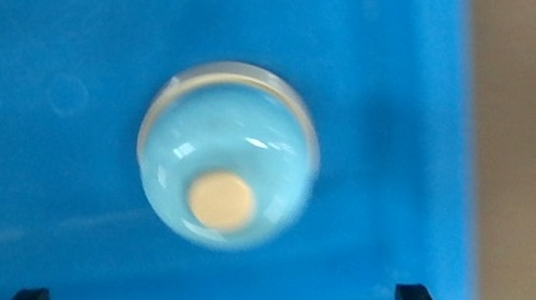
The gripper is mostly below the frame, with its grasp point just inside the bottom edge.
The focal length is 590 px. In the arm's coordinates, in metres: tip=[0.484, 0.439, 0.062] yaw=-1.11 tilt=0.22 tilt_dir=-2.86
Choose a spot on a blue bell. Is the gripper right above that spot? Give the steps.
Blue bell: at (228, 171)
Where the gripper would land: (230, 242)
Offset right in the picture ≈ -0.001 m
Offset up in the picture ≈ 0.026 m
Picture right, in the arm's axes = (cos(yaw), sin(yaw)) = (cos(-1.11), sin(-1.11)) = (0.445, -0.896)
Picture up, in the arm's axes = (-sin(yaw), cos(yaw)) = (0.896, 0.445)
Move = offset right × picture right + offset up × picture up = -0.001 × (0.445, -0.896) + 0.026 × (0.896, 0.445) = (0.023, 0.012) m
New position = tip + move = (0.484, 0.439) + (0.023, 0.012) = (0.507, 0.451) m
Length of the move = √(0.023² + 0.012²) = 0.026 m
Lined up (within 0.02 m)? 0.026 ≥ 0.02, so no
